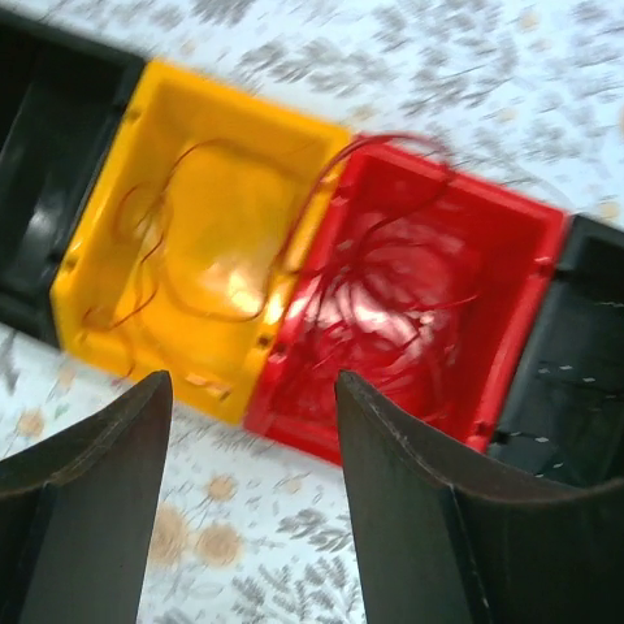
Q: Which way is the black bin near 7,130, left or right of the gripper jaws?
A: left
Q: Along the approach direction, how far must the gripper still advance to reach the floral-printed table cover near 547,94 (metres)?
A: 0.257
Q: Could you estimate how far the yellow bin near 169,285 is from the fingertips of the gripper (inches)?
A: 8.3
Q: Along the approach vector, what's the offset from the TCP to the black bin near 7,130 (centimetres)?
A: 24.9
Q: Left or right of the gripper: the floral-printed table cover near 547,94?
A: right
